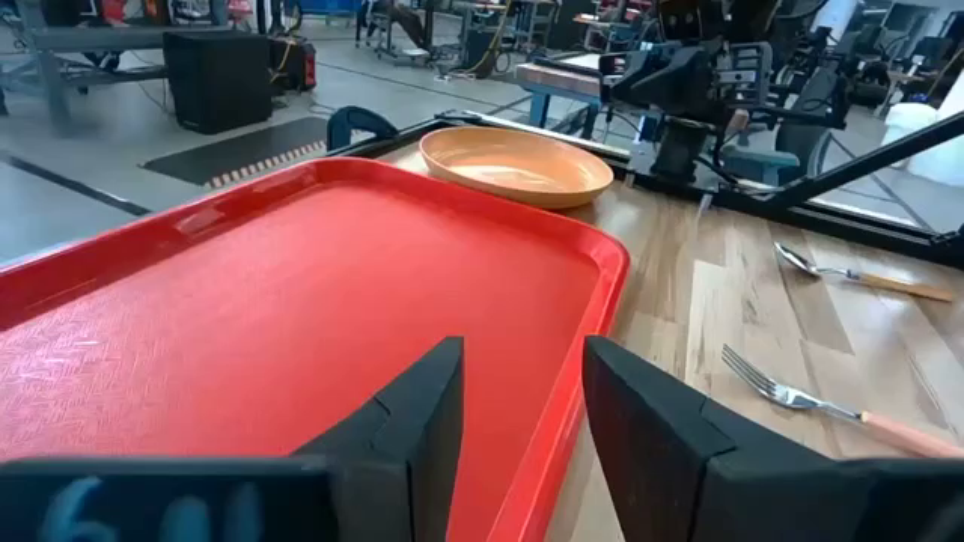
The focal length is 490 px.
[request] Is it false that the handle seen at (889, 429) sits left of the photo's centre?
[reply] Yes
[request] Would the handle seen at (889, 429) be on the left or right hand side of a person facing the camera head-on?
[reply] Left
